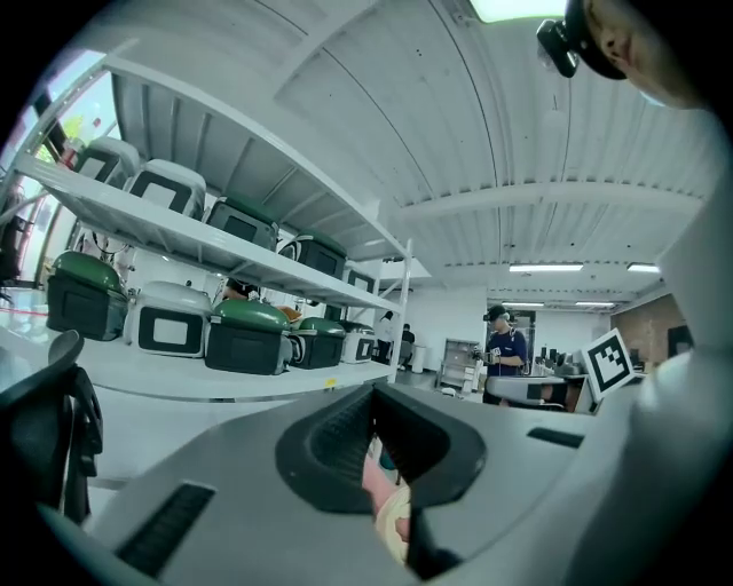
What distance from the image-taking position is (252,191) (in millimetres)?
770

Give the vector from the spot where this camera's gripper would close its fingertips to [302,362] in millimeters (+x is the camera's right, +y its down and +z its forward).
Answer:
(-311, 256, 620)

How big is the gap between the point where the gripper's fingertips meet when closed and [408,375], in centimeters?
475.7

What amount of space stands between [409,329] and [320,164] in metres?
4.452

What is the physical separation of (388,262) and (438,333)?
2383mm

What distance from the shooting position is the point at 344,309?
1.565 m

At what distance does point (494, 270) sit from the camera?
319.2 cm

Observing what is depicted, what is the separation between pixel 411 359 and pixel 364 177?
4.374 meters

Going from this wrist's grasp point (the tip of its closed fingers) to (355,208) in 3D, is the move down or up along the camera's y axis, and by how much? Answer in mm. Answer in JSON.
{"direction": "up", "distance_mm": 490}

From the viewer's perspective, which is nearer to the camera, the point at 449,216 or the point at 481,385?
the point at 449,216

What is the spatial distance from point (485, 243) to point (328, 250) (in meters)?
2.839

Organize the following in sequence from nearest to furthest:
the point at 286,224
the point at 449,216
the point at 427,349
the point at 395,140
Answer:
the point at 286,224 < the point at 395,140 < the point at 449,216 < the point at 427,349

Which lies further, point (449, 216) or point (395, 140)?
point (449, 216)

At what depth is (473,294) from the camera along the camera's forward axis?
432.7 centimetres

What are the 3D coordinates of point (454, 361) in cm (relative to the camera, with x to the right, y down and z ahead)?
(223.4, 176.4, 414.5)

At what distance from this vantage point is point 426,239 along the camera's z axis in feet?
9.441

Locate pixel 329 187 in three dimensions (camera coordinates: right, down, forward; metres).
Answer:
(-0.179, -0.479, 0.686)

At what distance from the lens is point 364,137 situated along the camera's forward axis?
1296mm

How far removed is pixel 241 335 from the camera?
51.1 cm

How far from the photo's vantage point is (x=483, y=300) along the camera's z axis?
13.693ft

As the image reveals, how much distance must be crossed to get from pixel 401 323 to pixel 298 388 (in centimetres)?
82.3

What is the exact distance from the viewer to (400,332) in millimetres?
1209

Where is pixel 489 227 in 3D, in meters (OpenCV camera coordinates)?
(1.758, -0.991, 2.144)

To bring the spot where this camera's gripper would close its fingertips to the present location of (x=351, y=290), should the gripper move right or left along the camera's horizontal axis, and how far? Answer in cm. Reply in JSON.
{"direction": "left", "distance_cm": 9.5}

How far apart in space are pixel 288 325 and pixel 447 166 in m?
1.972

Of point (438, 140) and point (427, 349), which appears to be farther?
point (427, 349)

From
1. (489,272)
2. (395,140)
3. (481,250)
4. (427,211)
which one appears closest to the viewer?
(395,140)
